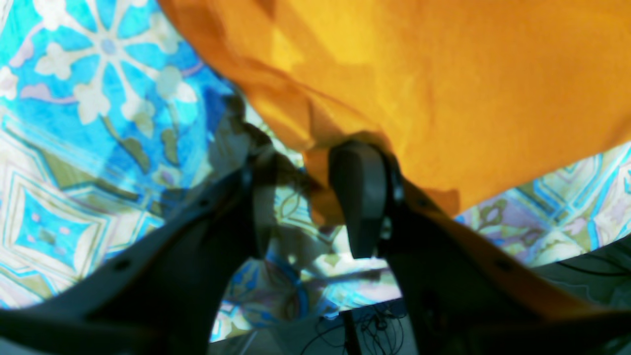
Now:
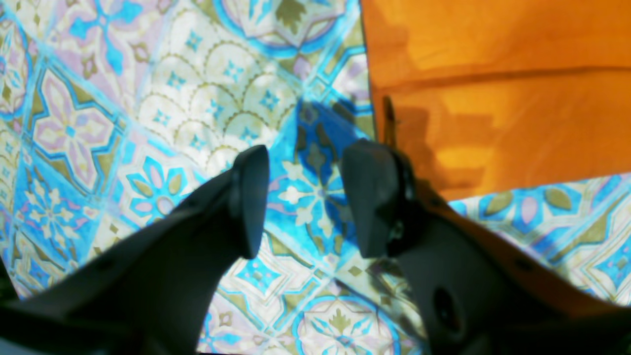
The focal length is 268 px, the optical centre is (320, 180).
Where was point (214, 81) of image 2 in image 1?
out of view
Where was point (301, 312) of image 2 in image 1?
hidden
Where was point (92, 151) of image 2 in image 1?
out of view
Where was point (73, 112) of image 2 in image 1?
out of view
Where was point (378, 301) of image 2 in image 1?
hidden
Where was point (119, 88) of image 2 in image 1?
out of view
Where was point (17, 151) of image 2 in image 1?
out of view
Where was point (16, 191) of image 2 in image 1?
out of view
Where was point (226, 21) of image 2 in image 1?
out of view
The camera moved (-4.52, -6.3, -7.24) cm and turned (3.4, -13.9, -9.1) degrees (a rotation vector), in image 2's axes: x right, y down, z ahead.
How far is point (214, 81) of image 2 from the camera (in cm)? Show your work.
Match in image 1: out of view, so can't triangulate
Depth ≈ 17.4 cm
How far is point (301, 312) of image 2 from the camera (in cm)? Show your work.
Match in image 1: hidden, so can't triangulate
Depth ≈ 22.3 cm
